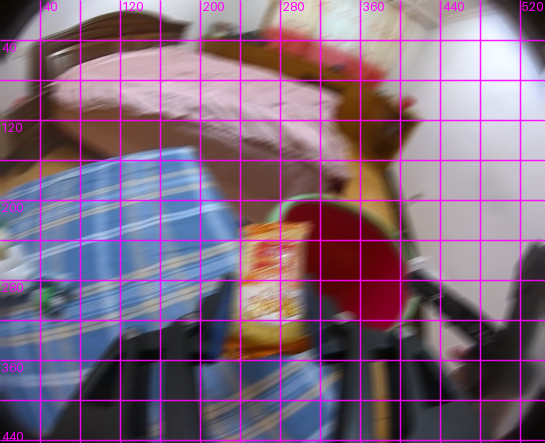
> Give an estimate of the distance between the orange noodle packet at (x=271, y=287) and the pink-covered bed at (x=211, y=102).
~786 mm
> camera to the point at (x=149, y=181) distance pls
269 mm.
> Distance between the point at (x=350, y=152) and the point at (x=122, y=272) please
It comes to 2461 mm.
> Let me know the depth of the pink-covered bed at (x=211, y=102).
About 673 mm.
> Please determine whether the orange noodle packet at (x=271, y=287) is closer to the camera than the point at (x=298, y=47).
Yes.
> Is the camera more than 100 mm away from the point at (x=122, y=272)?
Yes.
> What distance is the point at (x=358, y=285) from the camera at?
About 378 mm.
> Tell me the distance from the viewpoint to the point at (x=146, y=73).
Depth: 928 mm.
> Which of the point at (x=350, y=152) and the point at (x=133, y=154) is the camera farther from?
The point at (x=350, y=152) sits farther back.
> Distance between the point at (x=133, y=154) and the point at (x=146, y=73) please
About 1236 mm, straight-line.
